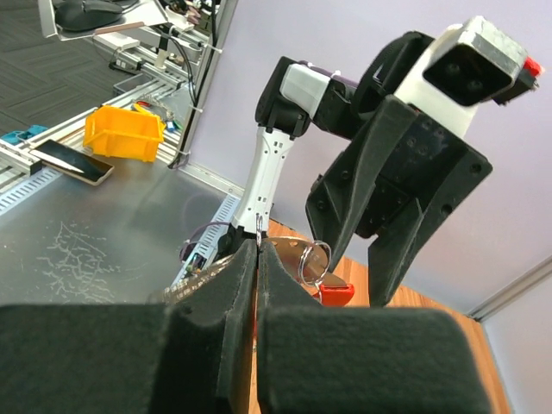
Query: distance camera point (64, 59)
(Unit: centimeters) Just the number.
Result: 262.3
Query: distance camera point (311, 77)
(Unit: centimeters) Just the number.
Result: 48.0
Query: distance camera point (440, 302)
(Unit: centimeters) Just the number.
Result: 103.7
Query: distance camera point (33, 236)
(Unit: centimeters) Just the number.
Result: 60.7
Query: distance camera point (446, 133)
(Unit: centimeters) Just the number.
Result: 22.3
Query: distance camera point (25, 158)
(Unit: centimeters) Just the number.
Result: 70.4
